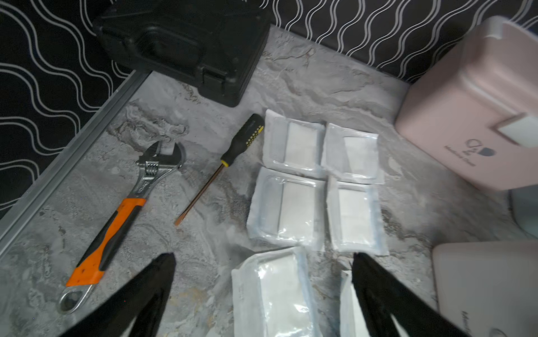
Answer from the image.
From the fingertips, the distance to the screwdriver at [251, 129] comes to 22.2 centimeters.
